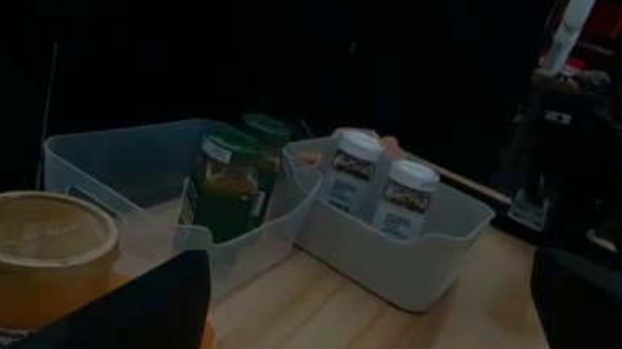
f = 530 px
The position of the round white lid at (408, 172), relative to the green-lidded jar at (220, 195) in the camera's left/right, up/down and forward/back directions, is 0.146 meters right, 0.018 meters up and 0.072 meters forward.
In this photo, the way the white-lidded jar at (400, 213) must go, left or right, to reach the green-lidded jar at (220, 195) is left.
